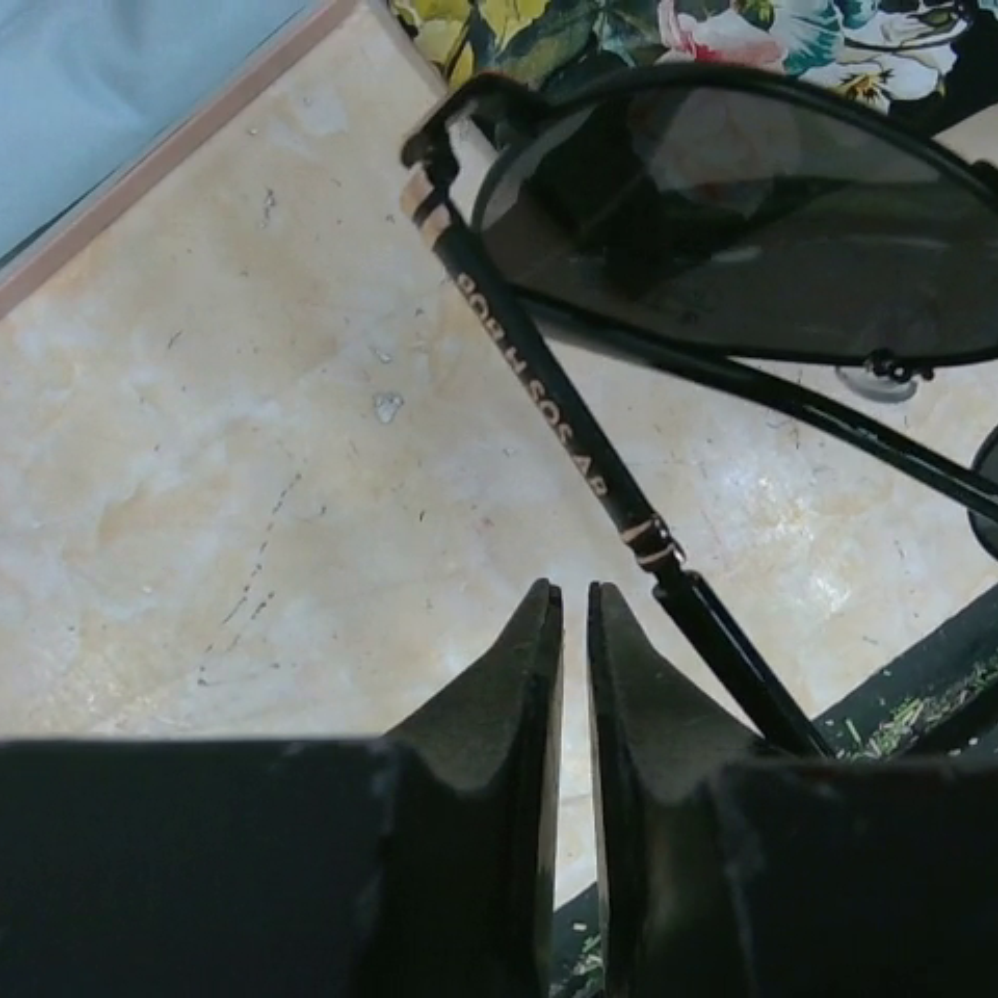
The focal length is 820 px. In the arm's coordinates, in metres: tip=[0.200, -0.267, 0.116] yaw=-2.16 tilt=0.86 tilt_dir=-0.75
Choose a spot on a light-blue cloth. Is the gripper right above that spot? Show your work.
Light-blue cloth: at (28, 98)
Spot straight below the gripper: (523, 556)
Offset right in the picture: about -0.132 m
Offset up in the picture: about 0.126 m
Picture right, in the arm's axes = (cos(yaw), sin(yaw)) = (cos(-2.16), sin(-2.16)) = (-0.556, -0.831)
Picture up, in the arm's axes = (-sin(yaw), cos(yaw)) = (0.831, -0.556)
Move = offset right * picture right + offset up * picture up = -0.132 * (-0.556, -0.831) + 0.126 * (0.831, -0.556) = (0.178, 0.040) m
Target = tip + move = (0.200, -0.267) + (0.178, 0.040) = (0.378, -0.227) m
Length of the move = sqrt(0.178^2 + 0.040^2) = 0.182 m
Lined up (within 0.02 m)? 0.182 >= 0.02, so no
